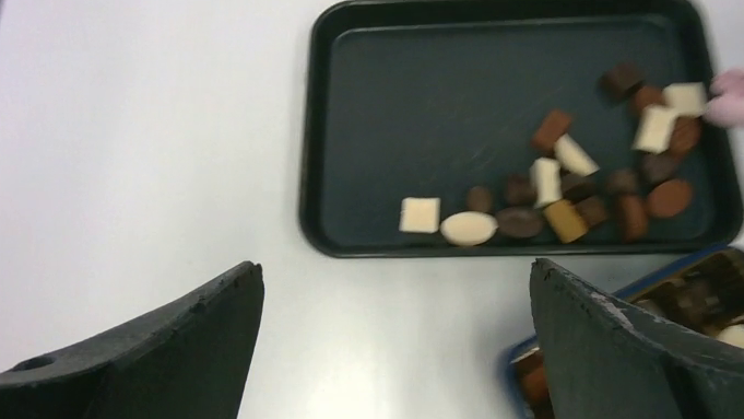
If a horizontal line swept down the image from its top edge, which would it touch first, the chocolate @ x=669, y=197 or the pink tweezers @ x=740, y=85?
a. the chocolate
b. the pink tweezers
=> b
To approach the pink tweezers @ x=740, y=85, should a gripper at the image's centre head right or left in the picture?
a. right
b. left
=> a
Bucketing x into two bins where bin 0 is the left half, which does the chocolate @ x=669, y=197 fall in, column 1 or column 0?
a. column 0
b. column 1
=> b
